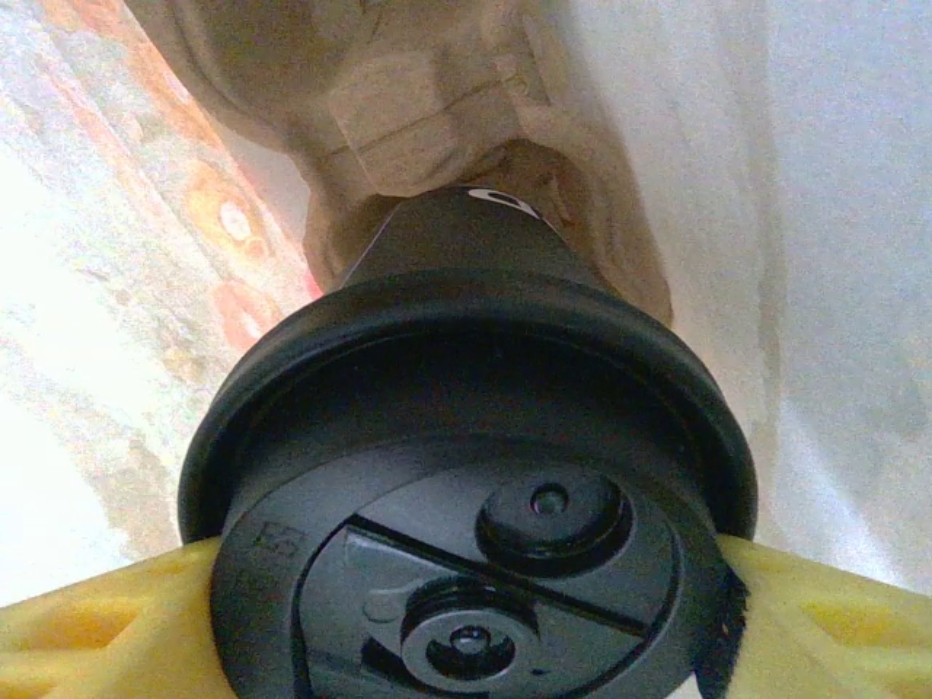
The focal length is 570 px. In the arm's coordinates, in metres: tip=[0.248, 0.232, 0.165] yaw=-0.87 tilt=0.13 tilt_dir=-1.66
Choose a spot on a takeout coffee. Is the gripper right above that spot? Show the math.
Takeout coffee: pixel (466, 437)
Going straight down, the gripper lands at: (468, 567)
Error right in the picture ≈ 0.000 m
Error up in the picture ≈ 0.030 m
Picture right, in the arm's axes = (cos(yaw), sin(yaw)) = (cos(-0.87), sin(-0.87)) = (0.645, -0.764)
Picture up, in the arm's axes = (-sin(yaw), cos(yaw)) = (0.764, 0.645)
Move = error right × picture right + error up × picture up = 0.000 × (0.645, -0.764) + 0.030 × (0.764, 0.645) = (0.023, 0.019) m
Goal = tip + move = (0.248, 0.232) + (0.023, 0.019) = (0.271, 0.251) m
Distance to move = √(0.023² + 0.019²) = 0.030 m
Lined up (within 0.02 m)? 0.030 ≥ 0.02, so no
